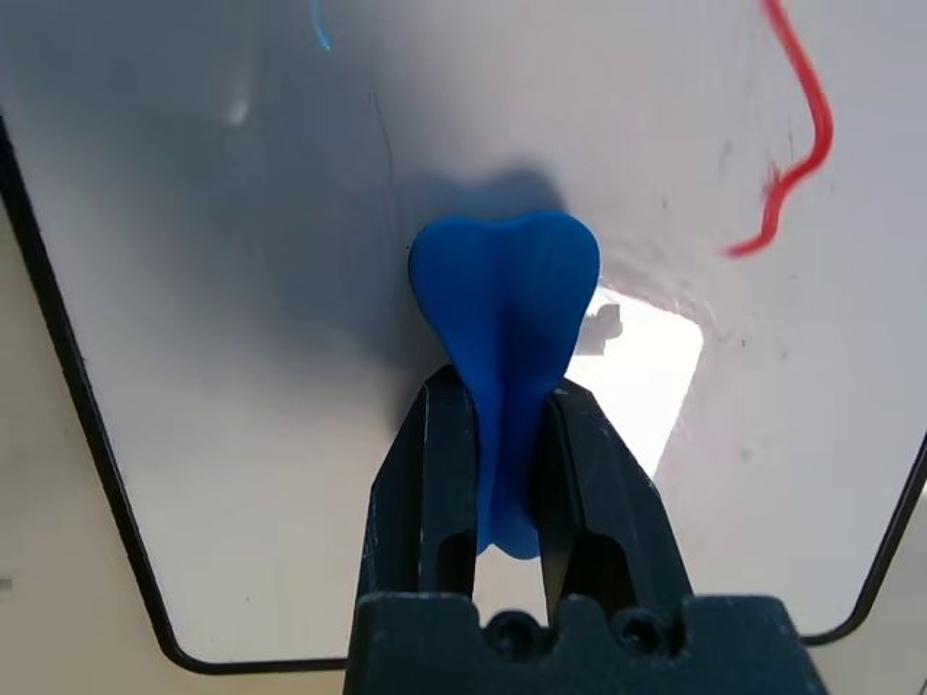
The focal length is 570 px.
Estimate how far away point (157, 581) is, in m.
0.146
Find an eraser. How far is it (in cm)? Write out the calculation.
Position in the image: (507, 312)
Edges: (501, 220), (524, 558)
Apparent span = sqrt((524 - 501)^2 + (558 - 220)^2) = 339 px
Actual span: about 6.9 cm
Distance = focal length * actual span / apparent span = 570 * 6.9 / 339 = 11.6 cm
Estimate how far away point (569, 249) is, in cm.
10.4
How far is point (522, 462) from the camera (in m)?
0.113
